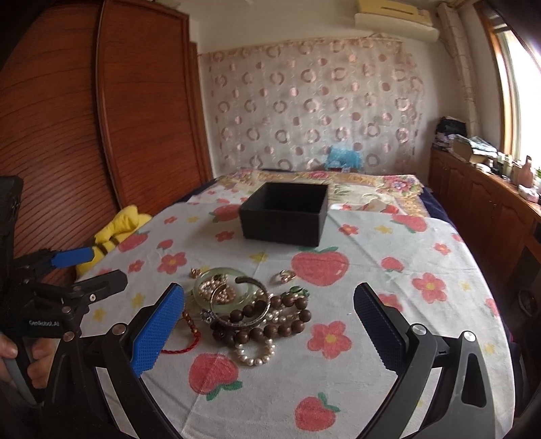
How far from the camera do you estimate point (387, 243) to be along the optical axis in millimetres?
295

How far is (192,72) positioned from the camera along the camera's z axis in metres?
1.078

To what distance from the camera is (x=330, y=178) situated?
1.354 m

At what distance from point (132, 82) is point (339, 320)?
122.3 centimetres

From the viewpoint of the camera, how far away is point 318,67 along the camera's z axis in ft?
5.062

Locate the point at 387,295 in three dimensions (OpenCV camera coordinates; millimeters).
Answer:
(140, 81, 209)

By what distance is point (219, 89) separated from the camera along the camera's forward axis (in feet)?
6.232

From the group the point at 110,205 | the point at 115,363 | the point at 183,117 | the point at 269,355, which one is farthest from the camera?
the point at 183,117

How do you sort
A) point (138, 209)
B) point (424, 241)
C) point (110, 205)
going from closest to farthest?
point (424, 241) → point (110, 205) → point (138, 209)

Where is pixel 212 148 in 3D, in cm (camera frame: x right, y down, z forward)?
(-67.9, -94.7, 229.1)

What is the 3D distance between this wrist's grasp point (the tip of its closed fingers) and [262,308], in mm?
85

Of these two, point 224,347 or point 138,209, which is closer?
point 224,347

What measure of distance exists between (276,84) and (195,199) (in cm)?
153.3

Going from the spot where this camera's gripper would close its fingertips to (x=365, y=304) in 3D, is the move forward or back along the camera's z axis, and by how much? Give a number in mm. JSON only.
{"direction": "back", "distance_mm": 39}

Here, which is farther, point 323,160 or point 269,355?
point 323,160

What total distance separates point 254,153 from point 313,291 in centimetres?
217.5

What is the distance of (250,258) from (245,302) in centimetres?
8.6

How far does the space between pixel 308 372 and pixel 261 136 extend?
2232 mm

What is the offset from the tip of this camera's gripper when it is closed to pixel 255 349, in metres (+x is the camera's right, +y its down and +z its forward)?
(-0.015, 0.081, 0.047)

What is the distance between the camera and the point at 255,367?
15.9 centimetres

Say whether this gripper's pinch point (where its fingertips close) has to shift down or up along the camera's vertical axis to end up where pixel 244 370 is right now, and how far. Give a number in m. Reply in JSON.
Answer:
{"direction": "down", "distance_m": 0.095}

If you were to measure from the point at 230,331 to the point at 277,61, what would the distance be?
2.282 metres

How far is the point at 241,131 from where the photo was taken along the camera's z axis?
2.111 metres

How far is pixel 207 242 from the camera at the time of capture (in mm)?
350

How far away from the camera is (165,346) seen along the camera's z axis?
17.7 centimetres

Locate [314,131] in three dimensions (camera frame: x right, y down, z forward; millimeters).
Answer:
(458, -972, 1915)
